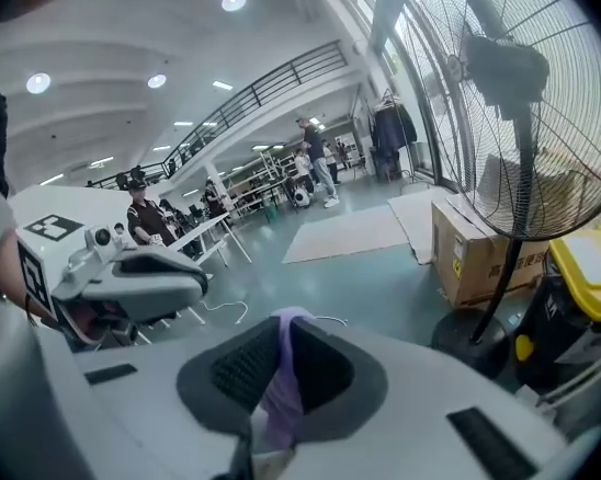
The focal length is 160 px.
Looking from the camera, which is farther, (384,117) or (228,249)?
(228,249)

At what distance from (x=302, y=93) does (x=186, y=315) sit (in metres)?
4.842

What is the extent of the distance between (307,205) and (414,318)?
303.9 cm

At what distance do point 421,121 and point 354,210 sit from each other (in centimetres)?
173.4

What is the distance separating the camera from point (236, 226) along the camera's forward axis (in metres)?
4.467

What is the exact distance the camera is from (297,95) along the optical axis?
321.2 cm

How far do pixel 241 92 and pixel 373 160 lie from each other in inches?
154.54

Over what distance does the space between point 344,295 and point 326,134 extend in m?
5.745

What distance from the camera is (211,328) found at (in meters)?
1.236

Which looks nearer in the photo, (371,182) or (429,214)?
(429,214)

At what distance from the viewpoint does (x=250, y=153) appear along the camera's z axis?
523.0 centimetres

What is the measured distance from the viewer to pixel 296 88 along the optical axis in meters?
3.085

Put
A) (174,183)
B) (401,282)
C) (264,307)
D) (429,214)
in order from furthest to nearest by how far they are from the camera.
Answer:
1. (174,183)
2. (429,214)
3. (264,307)
4. (401,282)

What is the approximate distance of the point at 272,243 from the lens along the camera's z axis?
2.419 metres

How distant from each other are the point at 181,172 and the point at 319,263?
20.322ft

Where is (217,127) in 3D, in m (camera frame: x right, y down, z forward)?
(-2.625, -3.669, 4.321)

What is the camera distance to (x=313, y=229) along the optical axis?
231.8 cm

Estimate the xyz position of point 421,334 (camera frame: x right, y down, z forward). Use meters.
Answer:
(0.633, 0.487, 0.698)

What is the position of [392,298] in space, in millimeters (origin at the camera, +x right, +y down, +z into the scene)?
(585, 372, 965)

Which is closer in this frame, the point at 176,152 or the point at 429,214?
the point at 429,214

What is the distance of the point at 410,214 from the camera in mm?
1691

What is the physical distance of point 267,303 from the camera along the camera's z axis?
1.333 metres

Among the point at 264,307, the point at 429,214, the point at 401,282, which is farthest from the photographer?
the point at 429,214
